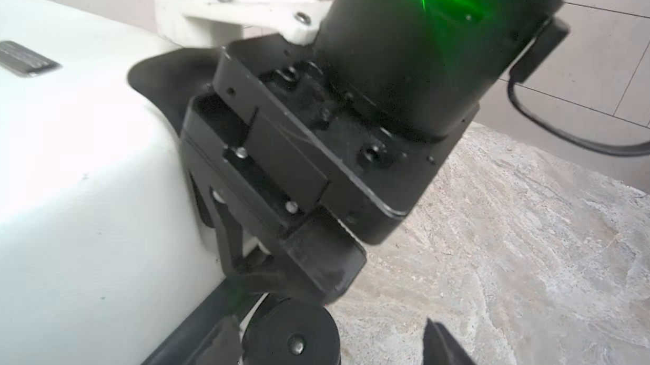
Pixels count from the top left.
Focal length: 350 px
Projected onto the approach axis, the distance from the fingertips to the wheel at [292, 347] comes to 8.9 centimetres.
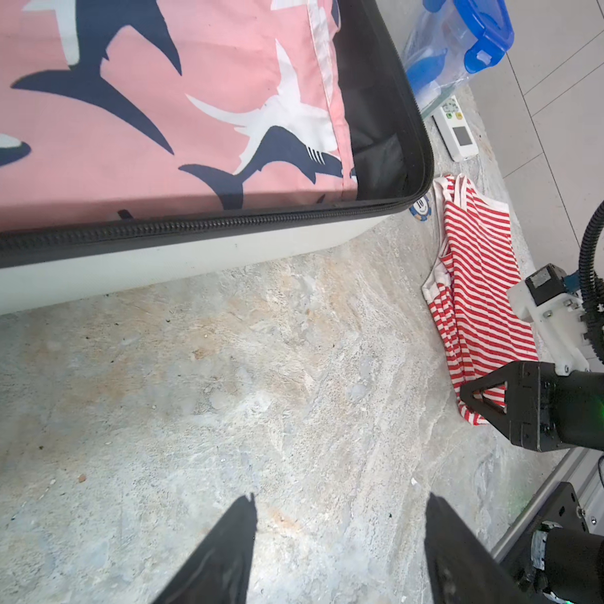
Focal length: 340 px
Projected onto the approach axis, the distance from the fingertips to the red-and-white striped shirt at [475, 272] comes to 34.5 centimetres.
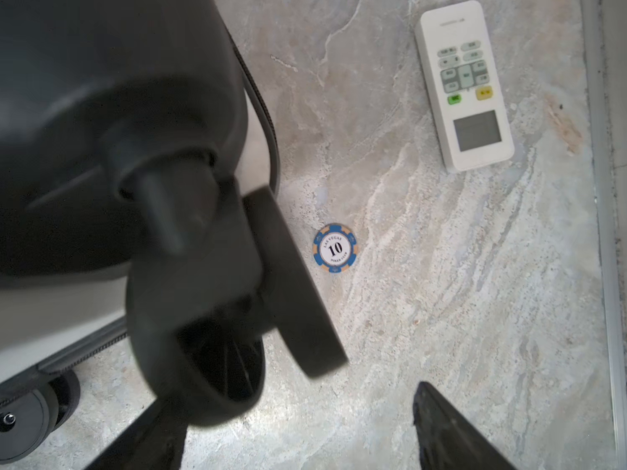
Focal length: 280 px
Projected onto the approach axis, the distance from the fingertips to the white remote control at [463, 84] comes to 20.9 centimetres.
